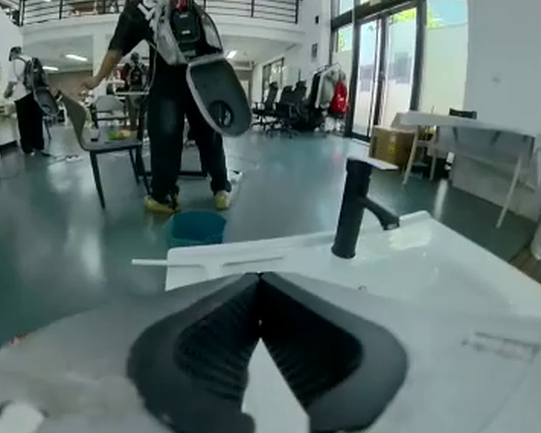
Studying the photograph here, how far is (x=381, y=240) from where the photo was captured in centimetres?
46.7

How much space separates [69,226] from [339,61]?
513.2cm

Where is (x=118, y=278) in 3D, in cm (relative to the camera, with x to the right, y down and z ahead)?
(-63.3, 29.3, 88.0)

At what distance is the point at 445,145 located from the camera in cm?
192.5

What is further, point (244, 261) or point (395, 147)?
point (395, 147)

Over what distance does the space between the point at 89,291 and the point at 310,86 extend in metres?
5.358

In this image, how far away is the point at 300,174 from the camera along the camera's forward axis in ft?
7.396

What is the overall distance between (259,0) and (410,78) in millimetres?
4268

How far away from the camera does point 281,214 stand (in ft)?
5.070

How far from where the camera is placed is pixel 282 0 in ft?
13.617

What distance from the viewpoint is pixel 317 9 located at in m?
3.751

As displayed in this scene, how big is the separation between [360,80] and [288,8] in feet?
9.994

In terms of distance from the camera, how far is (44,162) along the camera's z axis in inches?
76.69

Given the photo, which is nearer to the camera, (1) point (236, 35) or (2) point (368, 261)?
(2) point (368, 261)

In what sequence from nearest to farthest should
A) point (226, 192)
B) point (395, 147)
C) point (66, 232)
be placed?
point (66, 232) < point (226, 192) < point (395, 147)

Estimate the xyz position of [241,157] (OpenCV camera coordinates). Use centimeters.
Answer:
(-34.0, -68.4, 262.4)

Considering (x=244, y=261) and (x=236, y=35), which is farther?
(x=236, y=35)

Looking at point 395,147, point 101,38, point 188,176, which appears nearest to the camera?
point 188,176

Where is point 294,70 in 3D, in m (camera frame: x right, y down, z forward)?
(0.726, -3.851, 5.307)

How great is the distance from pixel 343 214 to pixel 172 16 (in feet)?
3.982

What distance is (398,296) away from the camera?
0.349 meters

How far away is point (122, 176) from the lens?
1.825 m

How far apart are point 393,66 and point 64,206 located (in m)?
4.469
